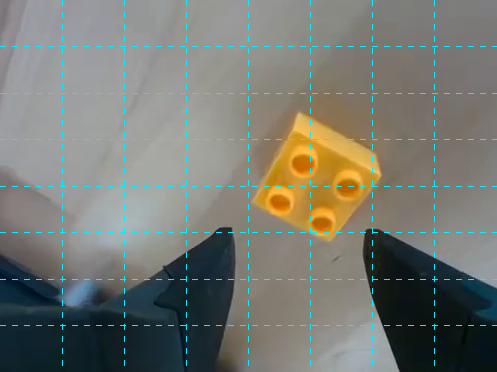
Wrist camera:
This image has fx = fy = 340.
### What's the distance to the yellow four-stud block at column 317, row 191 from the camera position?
4 inches.

